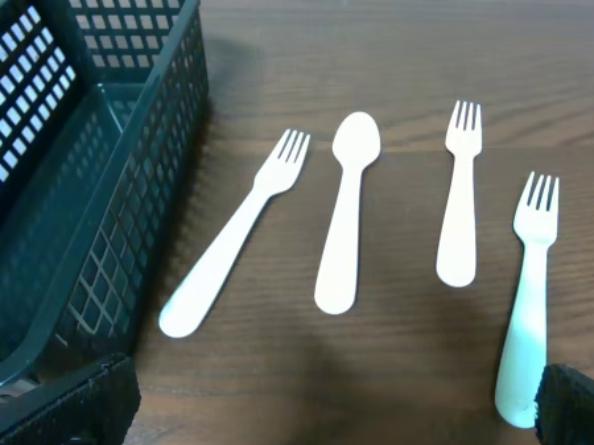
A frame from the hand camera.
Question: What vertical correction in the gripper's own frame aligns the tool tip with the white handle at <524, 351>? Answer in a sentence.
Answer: Shift 0.073 metres down.

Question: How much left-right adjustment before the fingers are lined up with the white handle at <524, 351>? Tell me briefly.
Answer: 0.097 metres right.

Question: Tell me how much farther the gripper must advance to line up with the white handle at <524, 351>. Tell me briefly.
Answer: 0.103 metres more.

